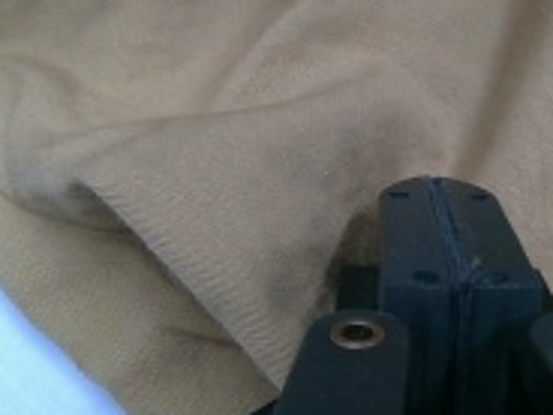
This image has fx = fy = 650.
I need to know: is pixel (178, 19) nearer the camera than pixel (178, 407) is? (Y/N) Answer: N
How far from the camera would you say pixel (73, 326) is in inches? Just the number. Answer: 4
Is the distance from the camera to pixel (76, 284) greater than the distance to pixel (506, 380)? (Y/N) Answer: Y
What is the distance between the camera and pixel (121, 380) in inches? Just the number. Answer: 4
